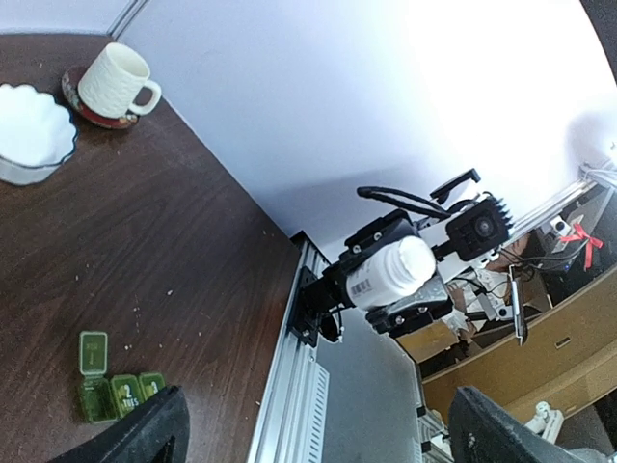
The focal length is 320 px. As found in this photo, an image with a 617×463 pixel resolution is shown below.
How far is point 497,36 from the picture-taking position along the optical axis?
0.544m

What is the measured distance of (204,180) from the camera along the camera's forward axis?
1.922 feet

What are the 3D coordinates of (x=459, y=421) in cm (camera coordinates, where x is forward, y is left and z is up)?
(8.2, -4.3, -5.4)

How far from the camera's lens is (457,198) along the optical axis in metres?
0.511

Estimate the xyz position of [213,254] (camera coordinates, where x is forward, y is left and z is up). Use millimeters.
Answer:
(494, 163, -20)

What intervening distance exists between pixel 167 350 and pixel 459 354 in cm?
319.3

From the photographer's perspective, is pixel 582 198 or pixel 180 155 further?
pixel 582 198

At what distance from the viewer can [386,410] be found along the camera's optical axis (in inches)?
25.32

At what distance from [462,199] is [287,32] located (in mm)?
493

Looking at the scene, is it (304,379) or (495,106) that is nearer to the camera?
(304,379)

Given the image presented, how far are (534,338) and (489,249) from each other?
289.8 centimetres

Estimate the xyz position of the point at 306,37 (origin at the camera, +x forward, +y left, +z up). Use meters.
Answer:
(0.598, 0.024, 0.434)

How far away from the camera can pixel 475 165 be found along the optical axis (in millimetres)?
689

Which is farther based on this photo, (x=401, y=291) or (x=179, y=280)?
(x=179, y=280)

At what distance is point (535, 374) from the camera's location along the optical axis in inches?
83.92

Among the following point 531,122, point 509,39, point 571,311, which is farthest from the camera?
point 571,311

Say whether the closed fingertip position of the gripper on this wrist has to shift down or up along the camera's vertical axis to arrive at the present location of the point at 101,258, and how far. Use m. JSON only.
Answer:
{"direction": "up", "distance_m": 0.034}

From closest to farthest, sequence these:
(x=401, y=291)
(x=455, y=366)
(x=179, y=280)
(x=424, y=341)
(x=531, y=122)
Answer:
(x=401, y=291)
(x=179, y=280)
(x=531, y=122)
(x=424, y=341)
(x=455, y=366)

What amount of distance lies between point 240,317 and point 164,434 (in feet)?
1.317

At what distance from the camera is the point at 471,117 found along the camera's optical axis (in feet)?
2.099

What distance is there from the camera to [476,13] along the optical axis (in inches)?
20.80

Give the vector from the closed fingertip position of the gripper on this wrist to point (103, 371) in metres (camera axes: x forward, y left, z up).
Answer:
(0.139, 0.193, -0.064)

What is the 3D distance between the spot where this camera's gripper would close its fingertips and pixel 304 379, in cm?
43.3

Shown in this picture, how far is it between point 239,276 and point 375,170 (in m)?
0.397

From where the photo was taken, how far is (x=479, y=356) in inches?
104.27

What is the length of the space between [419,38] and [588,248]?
57.0 centimetres

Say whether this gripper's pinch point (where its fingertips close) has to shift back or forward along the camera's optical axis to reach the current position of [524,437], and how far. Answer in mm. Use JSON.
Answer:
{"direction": "back", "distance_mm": 35}
